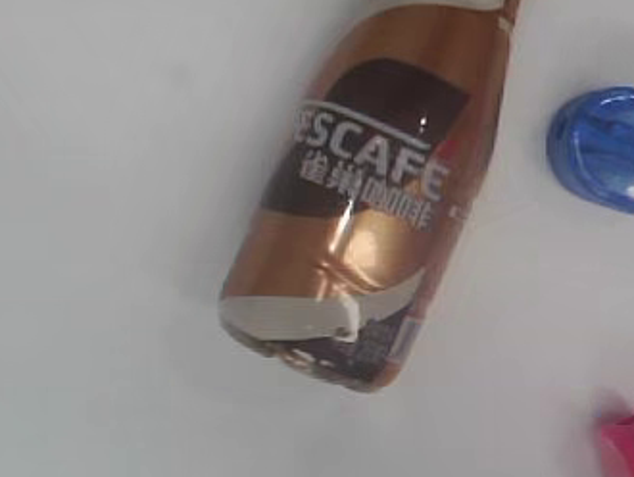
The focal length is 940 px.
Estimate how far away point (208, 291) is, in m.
0.302
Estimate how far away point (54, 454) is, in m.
0.305
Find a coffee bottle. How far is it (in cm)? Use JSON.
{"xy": [365, 204], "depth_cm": 24.8}
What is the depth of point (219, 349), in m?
0.306
